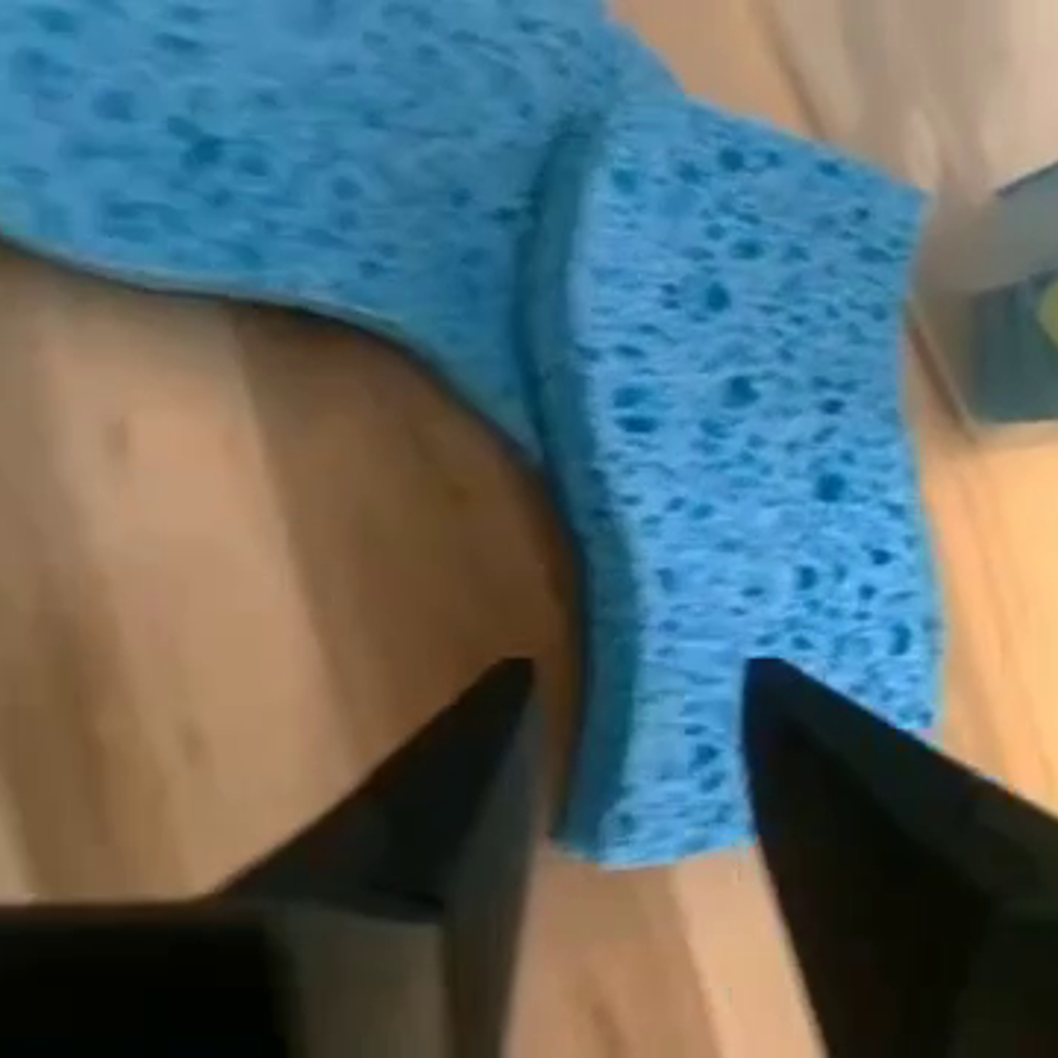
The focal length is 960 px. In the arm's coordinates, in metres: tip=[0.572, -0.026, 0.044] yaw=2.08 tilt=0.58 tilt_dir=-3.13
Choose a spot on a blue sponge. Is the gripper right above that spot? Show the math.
Blue sponge: pixel (724, 239)
Where the gripper would land: (590, 684)
Gap right in the image ≈ 0.018 m
Gap up in the image ≈ 0.063 m
Image right, in the arm's axes = (cos(yaw), sin(yaw)) = (cos(2.08), sin(2.08)) = (-0.487, 0.873)
Image up, in the arm's axes = (-sin(yaw), cos(yaw)) = (-0.873, -0.487)
Move = gap right * image right + gap up * image up = 0.018 * (-0.487, 0.873) + 0.063 * (-0.873, -0.487) = (-0.064, -0.015) m
Target = tip + move = (0.572, -0.026) + (-0.064, -0.015) = (0.508, -0.041) m
Length of the move = sqrt((-0.064)^2 + (-0.015)^2) = 0.066 m
Lined up (within 0.02 m)? 0.066 >= 0.02, so no
